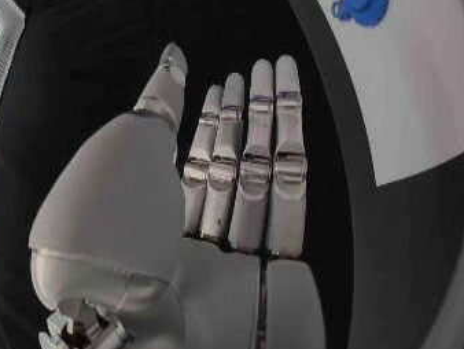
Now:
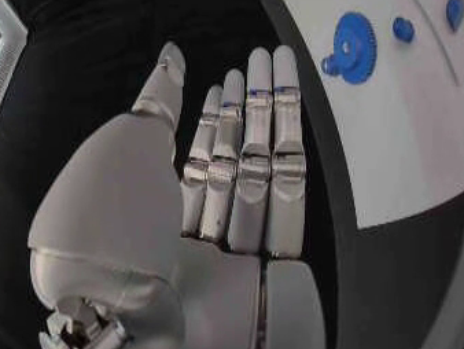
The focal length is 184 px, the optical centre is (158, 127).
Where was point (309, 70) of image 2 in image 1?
[318, 19]
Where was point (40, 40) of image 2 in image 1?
[38, 21]
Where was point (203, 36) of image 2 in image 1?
[205, 1]
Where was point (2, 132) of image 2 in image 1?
[5, 118]
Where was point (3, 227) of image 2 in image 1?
[11, 212]
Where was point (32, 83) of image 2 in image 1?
[32, 65]
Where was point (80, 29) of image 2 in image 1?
[78, 6]
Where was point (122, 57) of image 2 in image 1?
[122, 28]
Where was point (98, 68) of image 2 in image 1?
[97, 42]
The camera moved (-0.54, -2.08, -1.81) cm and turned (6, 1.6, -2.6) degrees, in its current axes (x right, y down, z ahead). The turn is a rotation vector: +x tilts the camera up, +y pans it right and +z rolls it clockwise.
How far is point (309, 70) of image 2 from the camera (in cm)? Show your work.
In image 1: (318, 19)
Lens distortion: too large to triangulate
Depth ≈ 22.3 cm
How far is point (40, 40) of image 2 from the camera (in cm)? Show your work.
In image 1: (38, 21)
Lens distortion: too large to triangulate
Depth ≈ 128.3 cm
